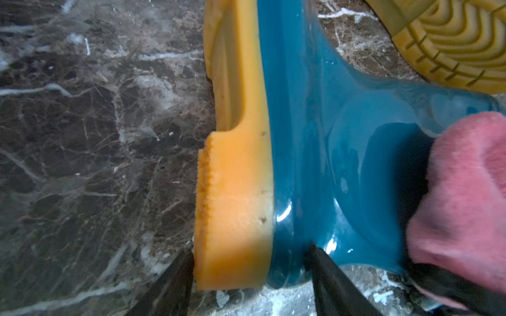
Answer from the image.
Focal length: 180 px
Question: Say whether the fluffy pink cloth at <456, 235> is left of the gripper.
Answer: No

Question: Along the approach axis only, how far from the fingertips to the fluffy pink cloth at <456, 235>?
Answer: Around 0.2 inches

